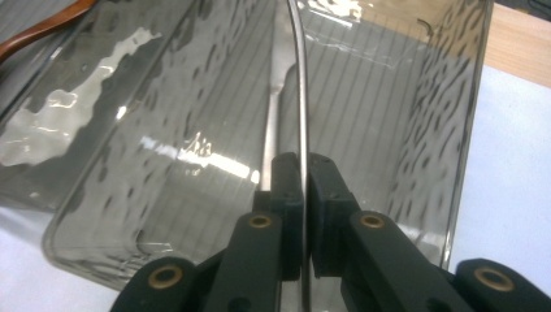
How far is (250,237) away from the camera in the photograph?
2.56 inches

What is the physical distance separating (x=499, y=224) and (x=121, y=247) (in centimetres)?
25.2

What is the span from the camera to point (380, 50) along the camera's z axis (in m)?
0.233

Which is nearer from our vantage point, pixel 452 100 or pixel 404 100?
pixel 452 100

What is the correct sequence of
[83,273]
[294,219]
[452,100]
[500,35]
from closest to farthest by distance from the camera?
[294,219], [83,273], [452,100], [500,35]

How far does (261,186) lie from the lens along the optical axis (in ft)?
0.646

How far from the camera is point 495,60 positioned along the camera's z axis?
256mm

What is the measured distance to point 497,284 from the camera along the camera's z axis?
0.053m

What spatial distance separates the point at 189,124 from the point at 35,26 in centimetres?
14.4

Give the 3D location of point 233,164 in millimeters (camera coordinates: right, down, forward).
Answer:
(-30, 6, 201)

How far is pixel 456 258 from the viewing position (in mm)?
191

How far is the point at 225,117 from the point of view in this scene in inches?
8.30

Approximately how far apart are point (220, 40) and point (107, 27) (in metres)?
0.103

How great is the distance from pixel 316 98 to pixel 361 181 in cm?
7.1

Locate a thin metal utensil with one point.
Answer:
[300,78]

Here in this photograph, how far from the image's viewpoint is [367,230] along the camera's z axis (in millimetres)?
67

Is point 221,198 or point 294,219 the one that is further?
point 221,198

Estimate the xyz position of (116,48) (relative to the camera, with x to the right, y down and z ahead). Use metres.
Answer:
(-0.124, -0.084, 0.220)
